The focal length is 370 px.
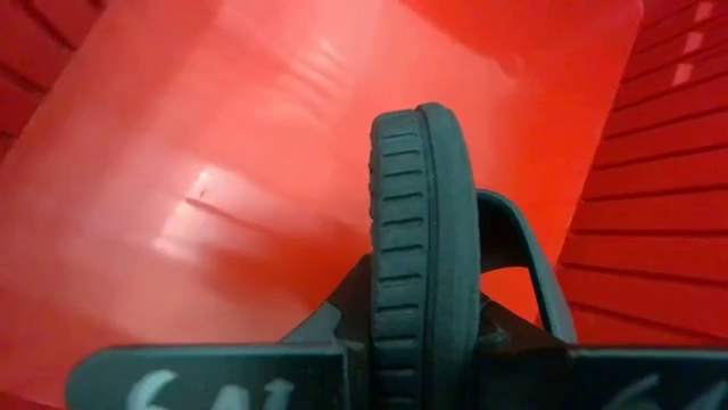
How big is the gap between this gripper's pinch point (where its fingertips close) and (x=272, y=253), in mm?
166

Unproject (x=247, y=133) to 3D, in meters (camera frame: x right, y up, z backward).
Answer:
(-0.083, 0.052, -0.256)

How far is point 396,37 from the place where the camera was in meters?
0.294

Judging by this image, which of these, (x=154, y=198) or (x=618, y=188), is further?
(x=618, y=188)

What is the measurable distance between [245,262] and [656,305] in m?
0.278

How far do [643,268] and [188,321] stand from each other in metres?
0.317

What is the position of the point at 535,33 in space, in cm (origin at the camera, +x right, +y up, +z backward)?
(15.3, 15.9, -33.1)

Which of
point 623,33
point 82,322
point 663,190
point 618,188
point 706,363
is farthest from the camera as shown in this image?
point 623,33

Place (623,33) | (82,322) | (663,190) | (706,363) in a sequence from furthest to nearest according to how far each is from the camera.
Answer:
(623,33) → (663,190) → (82,322) → (706,363)

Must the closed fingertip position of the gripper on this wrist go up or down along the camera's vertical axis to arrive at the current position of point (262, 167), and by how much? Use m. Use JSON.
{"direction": "up", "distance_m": 0.048}

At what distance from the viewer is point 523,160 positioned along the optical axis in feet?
1.054

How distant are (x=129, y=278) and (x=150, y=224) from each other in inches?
1.40

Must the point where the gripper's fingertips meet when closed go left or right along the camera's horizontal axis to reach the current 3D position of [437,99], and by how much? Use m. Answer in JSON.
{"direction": "right", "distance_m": 0.048}

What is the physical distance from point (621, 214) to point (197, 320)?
1.077 ft

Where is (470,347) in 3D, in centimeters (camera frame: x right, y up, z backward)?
(1.8, -2.4, -6.3)

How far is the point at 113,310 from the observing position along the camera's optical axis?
0.743ft

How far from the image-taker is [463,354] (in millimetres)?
65

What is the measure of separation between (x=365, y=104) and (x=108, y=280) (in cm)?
21.1

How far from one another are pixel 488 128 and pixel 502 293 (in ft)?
0.454

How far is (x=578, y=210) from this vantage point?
0.331 meters

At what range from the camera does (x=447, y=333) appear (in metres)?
0.064

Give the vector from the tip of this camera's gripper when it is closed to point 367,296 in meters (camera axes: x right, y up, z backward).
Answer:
(-0.010, 0.001, 0.033)

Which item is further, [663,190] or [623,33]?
[623,33]

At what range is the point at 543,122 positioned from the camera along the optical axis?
32.9cm

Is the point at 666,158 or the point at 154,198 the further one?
the point at 666,158

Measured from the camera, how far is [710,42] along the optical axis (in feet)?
0.962

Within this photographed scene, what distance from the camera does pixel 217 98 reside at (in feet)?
0.824
